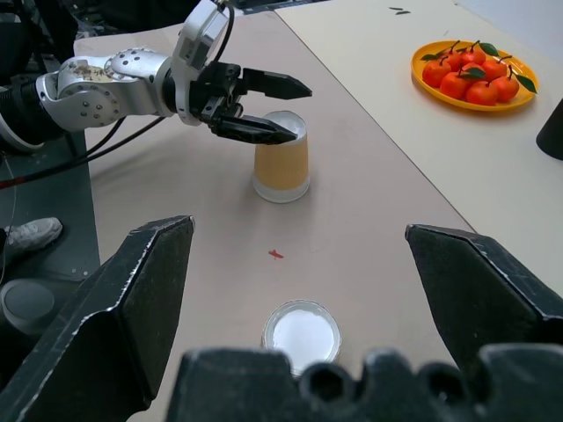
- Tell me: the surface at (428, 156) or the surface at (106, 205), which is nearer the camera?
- the surface at (106, 205)
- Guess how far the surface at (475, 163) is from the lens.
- 45.0 centimetres
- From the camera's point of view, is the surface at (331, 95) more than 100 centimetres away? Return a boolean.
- false
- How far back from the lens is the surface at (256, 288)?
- 33.3 centimetres
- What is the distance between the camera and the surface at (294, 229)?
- 37.9 centimetres
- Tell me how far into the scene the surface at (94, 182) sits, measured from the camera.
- 40.8 centimetres
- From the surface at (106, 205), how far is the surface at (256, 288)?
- 19.8 centimetres
